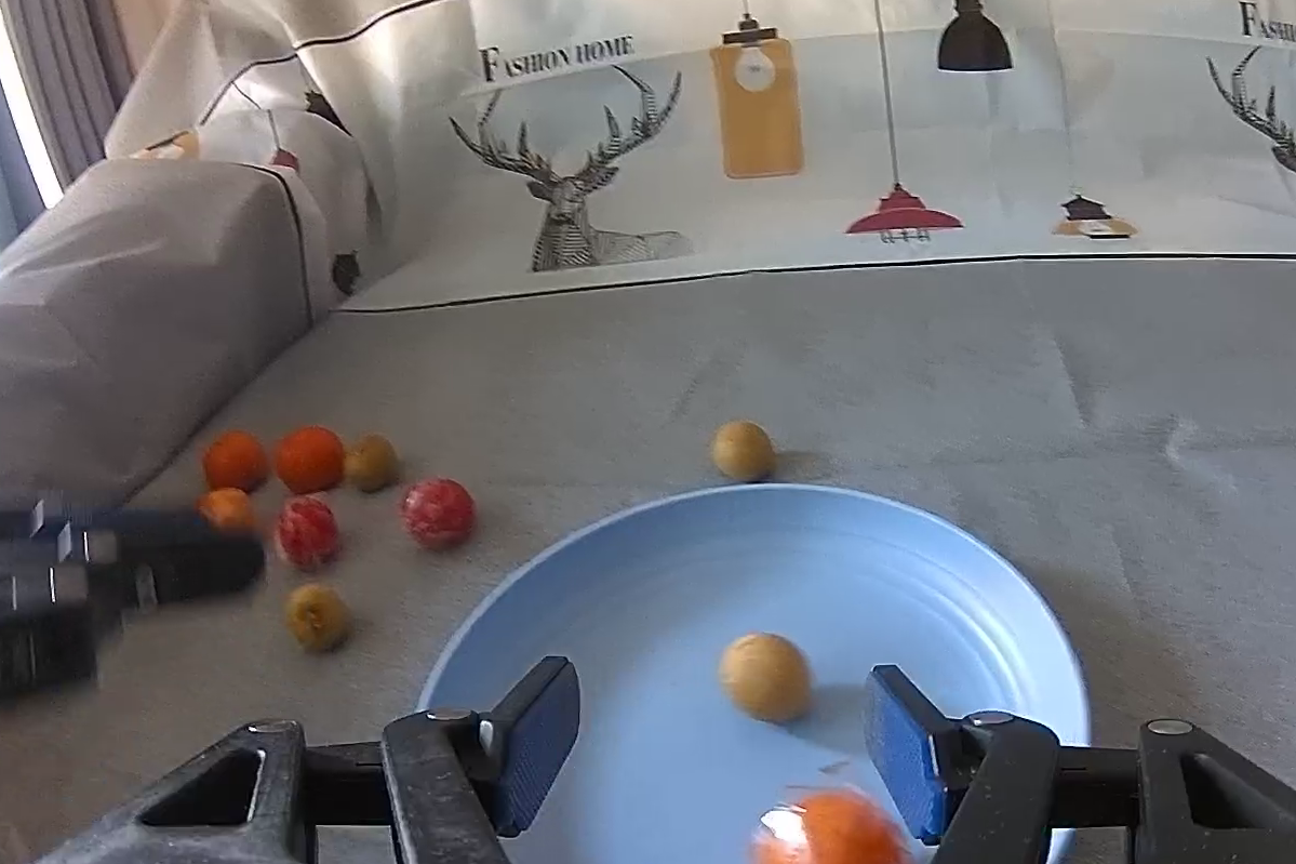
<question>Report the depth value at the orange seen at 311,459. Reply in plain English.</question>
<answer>I'd say 0.380 metres.</answer>
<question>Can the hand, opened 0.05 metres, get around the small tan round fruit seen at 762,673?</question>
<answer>yes</answer>
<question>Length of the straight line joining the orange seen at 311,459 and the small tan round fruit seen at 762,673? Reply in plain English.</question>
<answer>approx 0.274 metres</answer>
